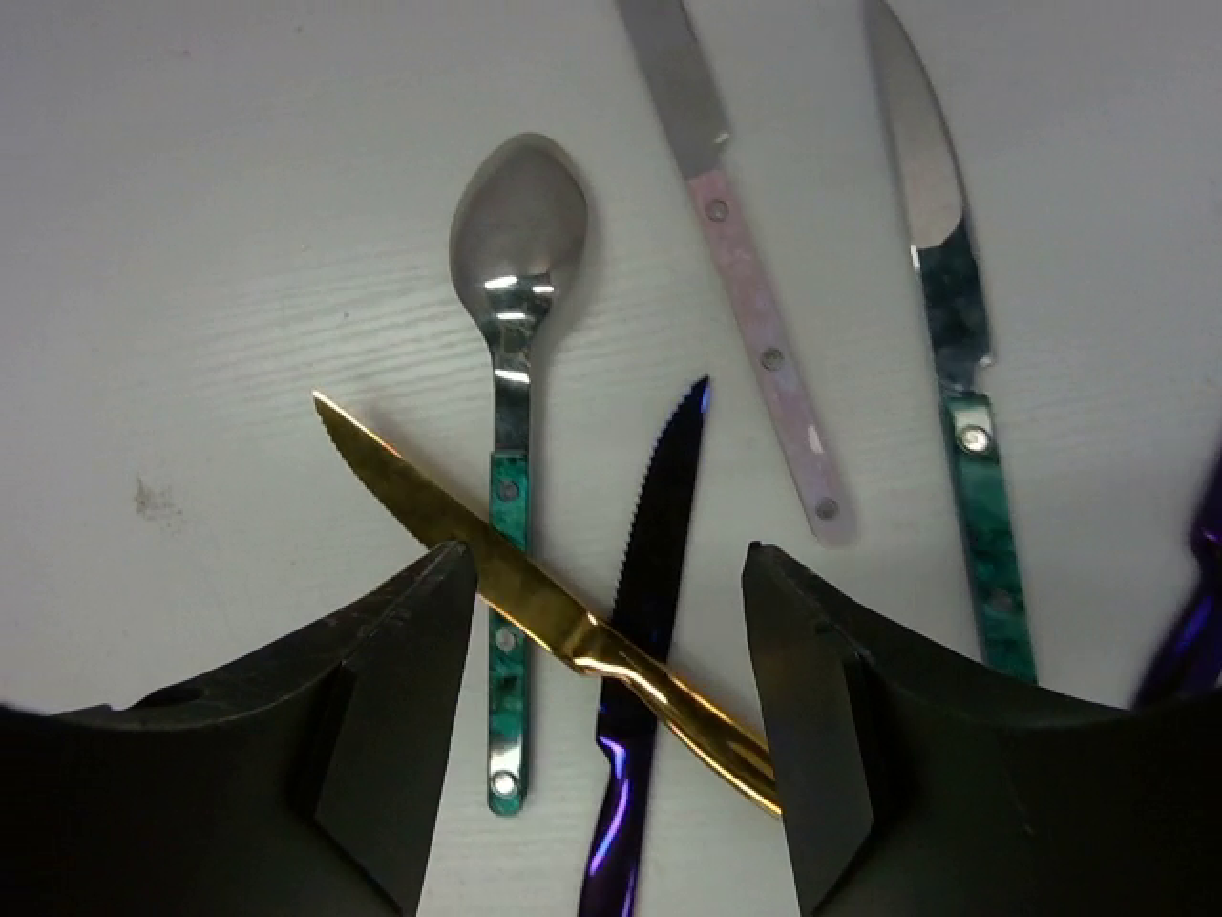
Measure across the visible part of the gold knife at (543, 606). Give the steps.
Actual size ≈ 1.7 cm
Opposite edges: (524, 631), (560, 586)
Size in the image = √((560 − 524)² + (631 − 586)²) = 58 px
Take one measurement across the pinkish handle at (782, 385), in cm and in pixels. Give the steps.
Actual size ≈ 11.5 cm
Opposite edges: (705, 172), (840, 544)
Size in the image = √((840 − 705)² + (544 − 172)²) = 396 px
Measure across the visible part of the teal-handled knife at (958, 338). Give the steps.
Actual size ≈ 1.6 cm
Opposite edges: (932, 344), (989, 333)
Size in the image = √((989 − 932)² + (344 − 333)²) = 58 px
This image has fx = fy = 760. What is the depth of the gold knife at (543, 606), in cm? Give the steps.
Depth = focal length × actual size / size in the image = 760 × 1.7 / 58 = 22.3 cm
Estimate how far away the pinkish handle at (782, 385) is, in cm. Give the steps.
Depth = focal length × actual size / size in the image = 760 × 11.5 / 396 = 22.1 cm
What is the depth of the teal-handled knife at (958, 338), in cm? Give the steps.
Depth = focal length × actual size / size in the image = 760 × 1.6 / 58 = 21.0 cm
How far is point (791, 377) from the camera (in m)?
0.22
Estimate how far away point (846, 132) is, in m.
0.22
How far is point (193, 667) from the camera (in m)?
0.26
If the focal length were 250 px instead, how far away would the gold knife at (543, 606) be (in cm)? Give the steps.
Depth = focal length × actual size / size in the image = 250 × 1.7 / 58 = 7.3 cm
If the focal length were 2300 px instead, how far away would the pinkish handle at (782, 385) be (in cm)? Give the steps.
Depth = focal length × actual size / size in the image = 2300 × 11.5 / 396 = 66.8 cm
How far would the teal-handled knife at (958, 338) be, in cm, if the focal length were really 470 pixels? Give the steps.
Depth = focal length × actual size / size in the image = 470 × 1.6 / 58 = 13.0 cm
